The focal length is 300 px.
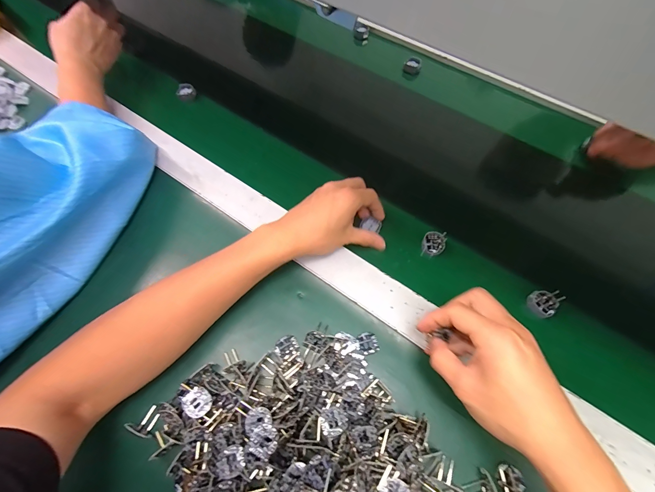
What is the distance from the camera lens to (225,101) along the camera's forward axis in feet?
2.654

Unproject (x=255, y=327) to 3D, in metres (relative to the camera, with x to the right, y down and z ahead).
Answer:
(-0.079, 0.090, 0.335)

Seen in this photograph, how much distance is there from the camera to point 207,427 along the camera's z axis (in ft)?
0.892

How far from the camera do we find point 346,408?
281 millimetres

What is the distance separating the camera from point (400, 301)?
1.130ft

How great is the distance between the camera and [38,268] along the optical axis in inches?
12.00

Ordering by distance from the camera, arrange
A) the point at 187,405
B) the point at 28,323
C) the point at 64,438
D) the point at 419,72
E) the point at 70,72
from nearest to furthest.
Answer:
the point at 64,438, the point at 187,405, the point at 28,323, the point at 70,72, the point at 419,72

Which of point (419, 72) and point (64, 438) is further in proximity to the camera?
point (419, 72)

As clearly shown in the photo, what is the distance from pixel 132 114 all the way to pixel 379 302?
0.455 m

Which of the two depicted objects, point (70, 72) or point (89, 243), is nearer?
point (89, 243)

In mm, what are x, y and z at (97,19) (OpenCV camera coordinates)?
(-330, -324, 439)

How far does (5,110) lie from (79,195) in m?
0.311

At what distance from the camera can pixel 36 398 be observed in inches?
8.69

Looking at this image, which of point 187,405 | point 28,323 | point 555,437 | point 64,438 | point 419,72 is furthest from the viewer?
point 419,72

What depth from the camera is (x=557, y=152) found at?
512mm

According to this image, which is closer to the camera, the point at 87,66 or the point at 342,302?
the point at 342,302

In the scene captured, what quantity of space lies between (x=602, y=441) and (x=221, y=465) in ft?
1.149

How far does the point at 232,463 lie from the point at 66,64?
53.3 centimetres

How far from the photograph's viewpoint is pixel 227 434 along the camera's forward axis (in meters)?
0.270

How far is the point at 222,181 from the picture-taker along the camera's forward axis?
41.3cm

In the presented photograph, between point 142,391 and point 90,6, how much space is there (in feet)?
1.764

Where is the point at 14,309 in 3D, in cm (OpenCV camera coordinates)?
(-30.6, 6.2, 29.9)
